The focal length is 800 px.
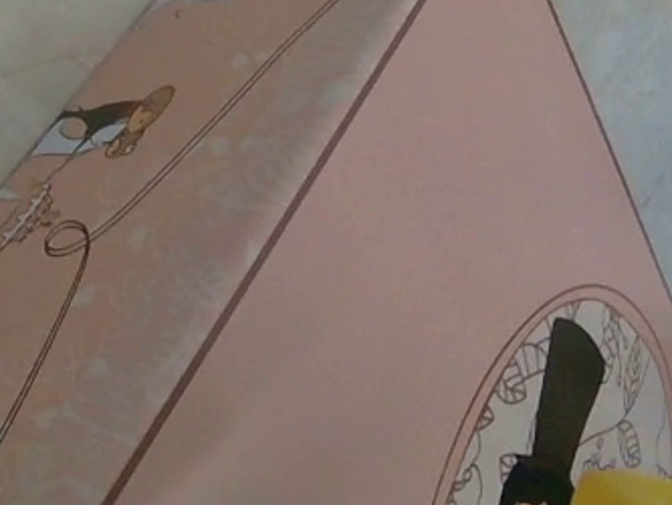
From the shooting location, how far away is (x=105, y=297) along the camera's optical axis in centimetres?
10.6

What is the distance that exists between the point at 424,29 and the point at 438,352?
51mm

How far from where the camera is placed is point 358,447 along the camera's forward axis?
0.12 metres

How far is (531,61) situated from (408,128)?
0.131 ft

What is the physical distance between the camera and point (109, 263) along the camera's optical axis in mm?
112

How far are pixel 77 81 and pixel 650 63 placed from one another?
342 millimetres

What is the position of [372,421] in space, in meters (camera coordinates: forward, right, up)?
(0.120, 0.005, -0.025)

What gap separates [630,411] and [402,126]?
10.9 cm

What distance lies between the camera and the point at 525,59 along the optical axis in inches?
5.79

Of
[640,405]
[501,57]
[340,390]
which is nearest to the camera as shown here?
[340,390]

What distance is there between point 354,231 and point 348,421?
27 mm

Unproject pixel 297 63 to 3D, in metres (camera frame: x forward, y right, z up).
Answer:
(0.121, -0.006, 0.029)

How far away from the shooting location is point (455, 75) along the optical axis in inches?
5.12

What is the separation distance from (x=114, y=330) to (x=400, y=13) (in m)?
0.06

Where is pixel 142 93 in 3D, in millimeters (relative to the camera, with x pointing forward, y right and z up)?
(148, -37, 31)

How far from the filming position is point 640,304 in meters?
0.20

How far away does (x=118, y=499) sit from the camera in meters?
0.09

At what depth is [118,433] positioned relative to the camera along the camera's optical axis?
8.7 centimetres

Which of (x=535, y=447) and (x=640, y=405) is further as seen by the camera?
(x=640, y=405)

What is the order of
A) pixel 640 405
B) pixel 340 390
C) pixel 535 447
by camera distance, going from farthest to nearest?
1. pixel 640 405
2. pixel 535 447
3. pixel 340 390

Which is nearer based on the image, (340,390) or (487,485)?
(340,390)

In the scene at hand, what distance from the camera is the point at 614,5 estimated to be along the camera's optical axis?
390mm
